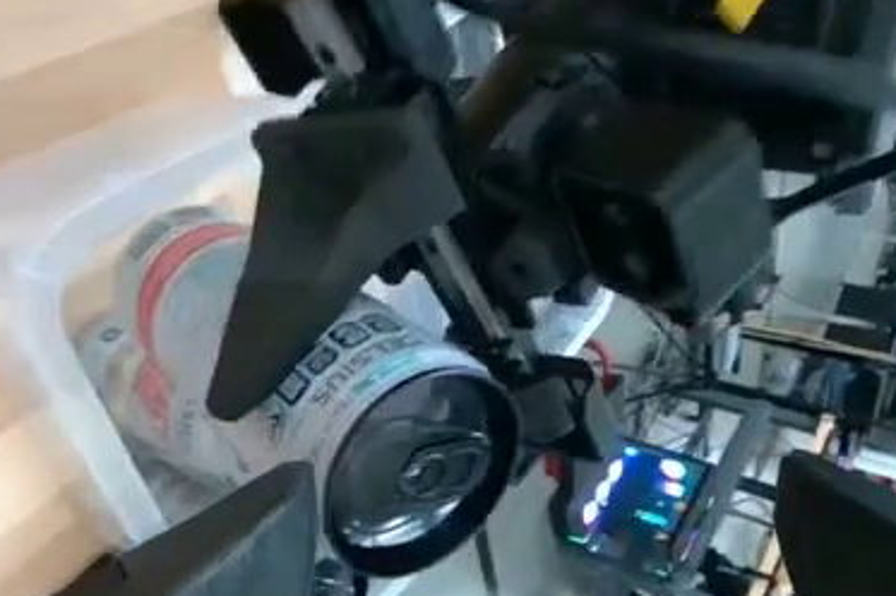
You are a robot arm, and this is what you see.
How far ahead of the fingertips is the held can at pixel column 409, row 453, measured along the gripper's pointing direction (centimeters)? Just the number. 7.0
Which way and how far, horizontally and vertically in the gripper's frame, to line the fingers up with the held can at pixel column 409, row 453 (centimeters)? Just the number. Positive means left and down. 2.2, 2.8
